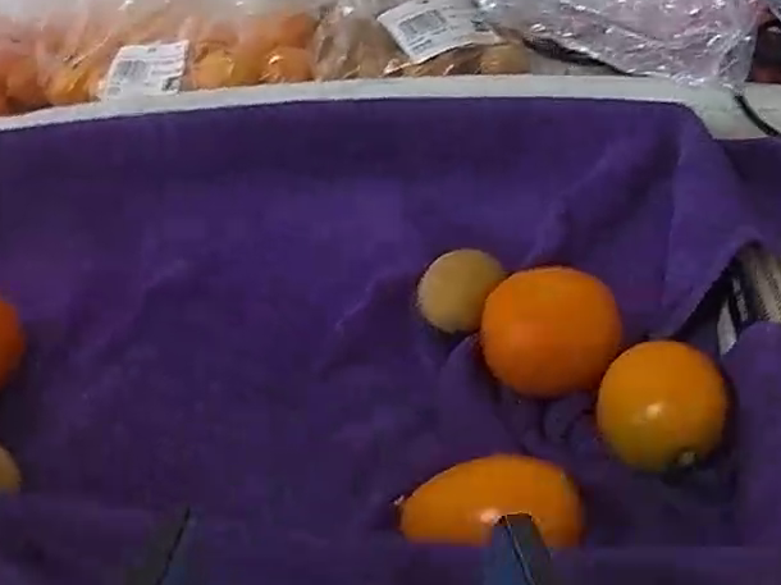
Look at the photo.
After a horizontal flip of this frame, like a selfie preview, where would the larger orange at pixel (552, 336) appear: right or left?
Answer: left
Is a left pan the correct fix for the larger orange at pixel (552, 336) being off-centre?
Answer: no
